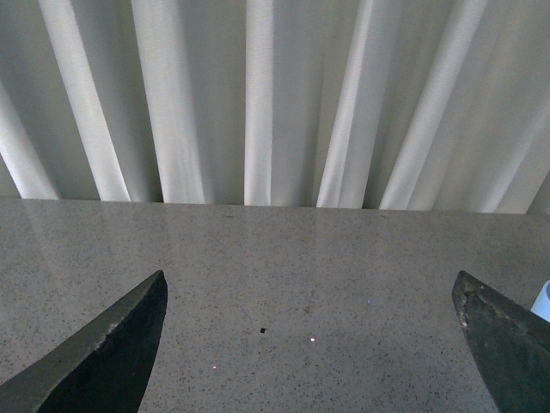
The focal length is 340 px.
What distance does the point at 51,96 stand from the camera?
570 mm

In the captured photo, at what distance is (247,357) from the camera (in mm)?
375

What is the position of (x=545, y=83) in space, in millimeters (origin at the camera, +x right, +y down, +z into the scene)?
(410, -194, 515)

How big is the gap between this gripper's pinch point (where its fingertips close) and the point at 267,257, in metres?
0.42

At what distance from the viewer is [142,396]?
8.5cm

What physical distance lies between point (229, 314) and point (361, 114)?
0.35m

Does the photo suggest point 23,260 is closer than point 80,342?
No

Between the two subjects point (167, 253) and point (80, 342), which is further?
point (167, 253)

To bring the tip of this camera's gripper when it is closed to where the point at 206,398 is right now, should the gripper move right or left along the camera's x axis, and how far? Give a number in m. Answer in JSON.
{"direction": "left", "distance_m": 0.076}

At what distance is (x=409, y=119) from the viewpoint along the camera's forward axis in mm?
566

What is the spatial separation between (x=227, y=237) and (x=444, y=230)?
14.90 inches

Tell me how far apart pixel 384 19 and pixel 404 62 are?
0.09 m

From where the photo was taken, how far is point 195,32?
1.605 ft

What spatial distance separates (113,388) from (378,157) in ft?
1.99

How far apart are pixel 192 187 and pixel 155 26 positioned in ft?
0.88

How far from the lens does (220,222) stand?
1.979 ft

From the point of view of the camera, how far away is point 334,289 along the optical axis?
1.534ft

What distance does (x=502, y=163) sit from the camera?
0.60 meters

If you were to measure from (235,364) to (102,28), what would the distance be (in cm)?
49.0

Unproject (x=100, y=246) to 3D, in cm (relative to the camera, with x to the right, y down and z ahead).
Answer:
(-27.2, 5.5, 53.5)

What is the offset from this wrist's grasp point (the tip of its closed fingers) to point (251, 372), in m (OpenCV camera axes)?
(-0.033, 0.149, 0.258)

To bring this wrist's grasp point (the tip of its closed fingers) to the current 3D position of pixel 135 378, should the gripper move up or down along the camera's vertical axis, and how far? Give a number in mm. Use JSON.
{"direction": "down", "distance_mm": 18}

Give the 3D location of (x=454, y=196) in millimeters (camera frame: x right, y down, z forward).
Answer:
(347, -29, 658)

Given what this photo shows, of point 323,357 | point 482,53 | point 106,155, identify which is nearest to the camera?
point 323,357

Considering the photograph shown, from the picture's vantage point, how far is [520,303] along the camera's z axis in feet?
1.50

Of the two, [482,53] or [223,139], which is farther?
[223,139]

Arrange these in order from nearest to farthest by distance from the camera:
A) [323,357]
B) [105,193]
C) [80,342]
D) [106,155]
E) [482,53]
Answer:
[80,342] → [323,357] → [482,53] → [106,155] → [105,193]
